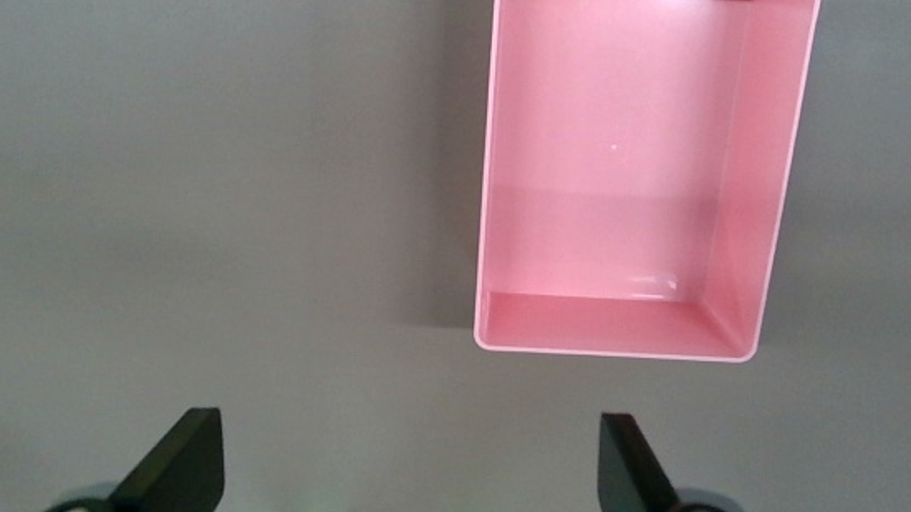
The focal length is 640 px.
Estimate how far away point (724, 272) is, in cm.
59.3
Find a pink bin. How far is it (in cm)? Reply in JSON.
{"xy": [648, 80], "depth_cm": 58.1}
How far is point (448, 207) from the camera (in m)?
0.616
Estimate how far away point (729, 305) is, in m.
0.583
